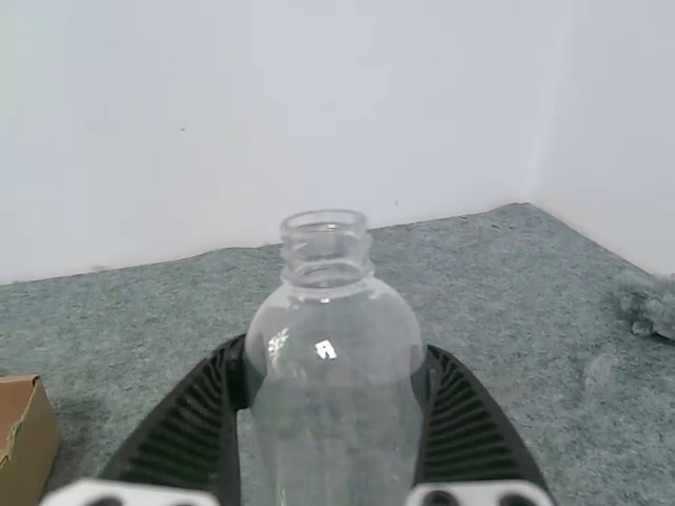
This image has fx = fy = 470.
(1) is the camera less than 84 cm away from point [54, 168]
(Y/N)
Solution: Y
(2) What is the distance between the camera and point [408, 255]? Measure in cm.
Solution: 52.5
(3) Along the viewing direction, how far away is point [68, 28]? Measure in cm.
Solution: 38.2
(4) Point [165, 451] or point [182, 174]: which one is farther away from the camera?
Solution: point [182, 174]
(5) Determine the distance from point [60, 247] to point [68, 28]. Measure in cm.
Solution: 19.7
